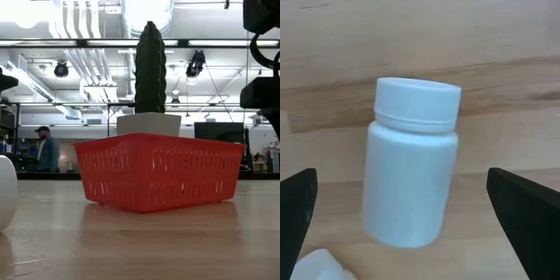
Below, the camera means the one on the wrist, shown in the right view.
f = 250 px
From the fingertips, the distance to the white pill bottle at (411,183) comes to 0.7 cm.
